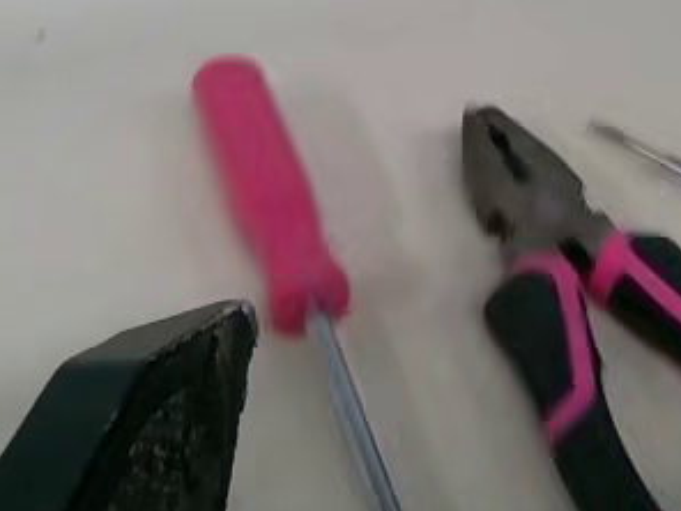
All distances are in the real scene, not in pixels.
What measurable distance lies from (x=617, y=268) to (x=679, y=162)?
0.06m

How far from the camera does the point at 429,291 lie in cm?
21.4

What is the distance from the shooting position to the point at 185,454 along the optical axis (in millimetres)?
85

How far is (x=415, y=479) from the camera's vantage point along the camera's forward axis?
7.06 inches

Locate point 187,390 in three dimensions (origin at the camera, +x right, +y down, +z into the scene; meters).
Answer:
(-0.014, 0.012, 0.087)

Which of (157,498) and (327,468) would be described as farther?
(327,468)

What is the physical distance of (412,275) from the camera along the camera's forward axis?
0.22 metres

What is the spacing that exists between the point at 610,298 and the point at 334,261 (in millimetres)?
62

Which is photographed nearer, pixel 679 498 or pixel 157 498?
pixel 157 498

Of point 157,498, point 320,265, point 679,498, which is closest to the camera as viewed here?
point 157,498

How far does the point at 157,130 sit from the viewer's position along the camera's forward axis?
26.3 centimetres

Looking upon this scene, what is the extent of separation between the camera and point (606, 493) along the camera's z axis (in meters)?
0.16

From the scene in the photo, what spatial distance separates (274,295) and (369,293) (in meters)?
0.02

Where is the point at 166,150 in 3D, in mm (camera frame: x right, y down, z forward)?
(-46, -29, 257)

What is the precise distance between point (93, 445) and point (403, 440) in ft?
0.40

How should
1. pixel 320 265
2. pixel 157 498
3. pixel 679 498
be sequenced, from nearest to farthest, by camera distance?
1. pixel 157 498
2. pixel 679 498
3. pixel 320 265

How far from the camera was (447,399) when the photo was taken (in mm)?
192

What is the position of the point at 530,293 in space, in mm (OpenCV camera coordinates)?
(41, 8, 194)

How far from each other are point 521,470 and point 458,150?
0.10 meters

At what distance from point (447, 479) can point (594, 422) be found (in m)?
0.03

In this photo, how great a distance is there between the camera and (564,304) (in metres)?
0.19

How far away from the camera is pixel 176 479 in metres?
0.08
